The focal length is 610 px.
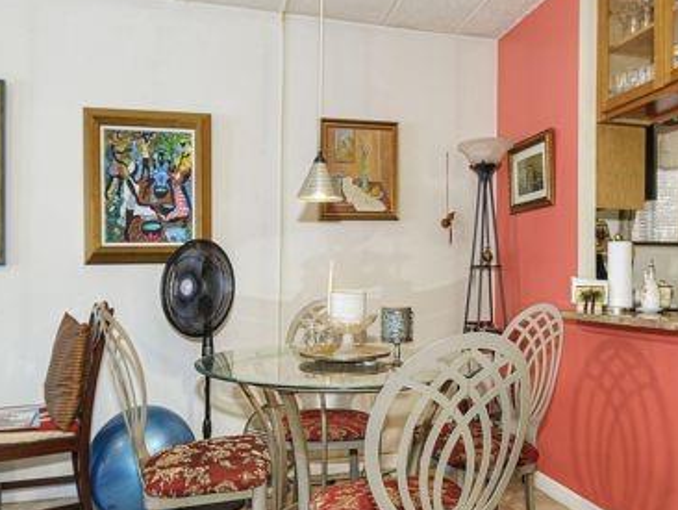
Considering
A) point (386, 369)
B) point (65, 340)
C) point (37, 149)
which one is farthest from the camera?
point (37, 149)

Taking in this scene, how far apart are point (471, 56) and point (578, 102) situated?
1.02 m

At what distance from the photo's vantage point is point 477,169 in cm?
344

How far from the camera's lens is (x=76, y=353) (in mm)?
2572

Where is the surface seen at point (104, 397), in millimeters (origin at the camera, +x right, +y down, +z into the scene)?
(-1223, 756, 3208)

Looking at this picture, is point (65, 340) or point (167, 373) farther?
point (167, 373)

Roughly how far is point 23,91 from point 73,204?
60 centimetres

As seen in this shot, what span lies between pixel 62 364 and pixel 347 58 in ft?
7.36

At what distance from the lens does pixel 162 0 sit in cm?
341

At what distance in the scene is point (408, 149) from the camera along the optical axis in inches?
144

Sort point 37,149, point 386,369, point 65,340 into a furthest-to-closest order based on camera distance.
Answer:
point 37,149
point 65,340
point 386,369

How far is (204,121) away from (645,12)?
7.25 ft

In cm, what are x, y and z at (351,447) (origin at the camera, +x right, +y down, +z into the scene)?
(5, 80, 245)

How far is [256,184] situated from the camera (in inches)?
136

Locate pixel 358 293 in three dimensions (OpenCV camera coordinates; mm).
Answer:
(71, 139, 2101)

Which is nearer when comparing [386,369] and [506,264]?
[386,369]

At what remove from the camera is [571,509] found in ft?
9.40

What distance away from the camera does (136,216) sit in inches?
129

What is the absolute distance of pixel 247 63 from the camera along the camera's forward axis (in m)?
3.49

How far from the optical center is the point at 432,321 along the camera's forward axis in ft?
11.9

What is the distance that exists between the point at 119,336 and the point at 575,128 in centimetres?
228

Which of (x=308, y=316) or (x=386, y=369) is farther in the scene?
(x=308, y=316)

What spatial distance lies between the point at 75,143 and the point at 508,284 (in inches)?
98.5
